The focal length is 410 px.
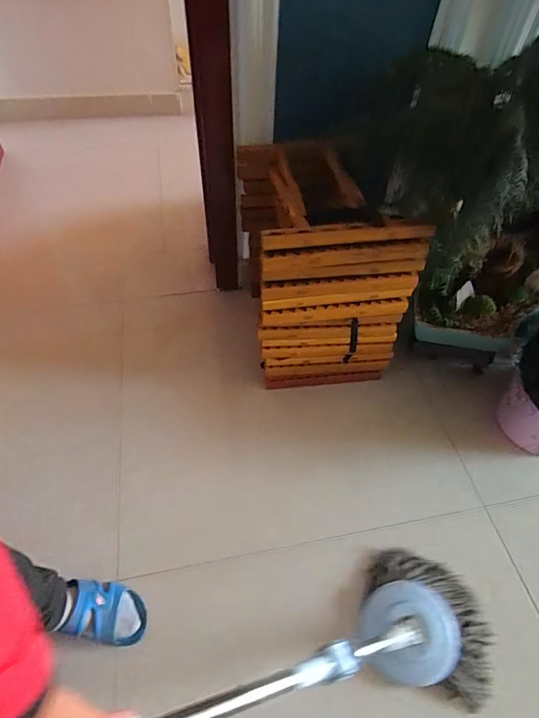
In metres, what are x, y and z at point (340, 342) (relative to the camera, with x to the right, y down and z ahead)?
(0.167, -0.039, 0.974)

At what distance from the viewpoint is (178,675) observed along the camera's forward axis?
732 mm

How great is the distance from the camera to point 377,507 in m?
0.94

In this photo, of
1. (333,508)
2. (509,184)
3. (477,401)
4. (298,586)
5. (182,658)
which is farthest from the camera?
(477,401)

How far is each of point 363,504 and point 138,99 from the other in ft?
7.19

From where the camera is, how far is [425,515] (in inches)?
36.46

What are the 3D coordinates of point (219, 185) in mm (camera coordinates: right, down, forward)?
(-160, -558, 1328)

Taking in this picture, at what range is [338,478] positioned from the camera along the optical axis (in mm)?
995

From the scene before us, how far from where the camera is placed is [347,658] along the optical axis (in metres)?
0.61

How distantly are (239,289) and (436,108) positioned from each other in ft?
2.33

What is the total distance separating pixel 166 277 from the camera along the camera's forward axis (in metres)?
1.56

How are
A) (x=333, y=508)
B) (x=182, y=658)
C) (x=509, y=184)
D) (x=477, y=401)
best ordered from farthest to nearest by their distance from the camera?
(x=477, y=401)
(x=333, y=508)
(x=182, y=658)
(x=509, y=184)

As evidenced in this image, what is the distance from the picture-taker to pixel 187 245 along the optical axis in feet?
4.93

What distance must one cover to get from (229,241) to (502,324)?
0.84 metres

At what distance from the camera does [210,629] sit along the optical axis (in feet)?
2.56

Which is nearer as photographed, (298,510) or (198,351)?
(298,510)

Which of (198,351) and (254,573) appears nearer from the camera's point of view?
(254,573)

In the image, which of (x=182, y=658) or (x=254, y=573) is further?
(x=254, y=573)

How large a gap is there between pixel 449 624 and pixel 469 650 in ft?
0.17

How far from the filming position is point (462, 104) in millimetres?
808

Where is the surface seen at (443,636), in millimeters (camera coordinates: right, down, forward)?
(314, 500, 746)

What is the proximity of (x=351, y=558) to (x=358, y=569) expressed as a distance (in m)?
0.02

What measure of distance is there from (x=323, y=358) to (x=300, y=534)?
407 millimetres
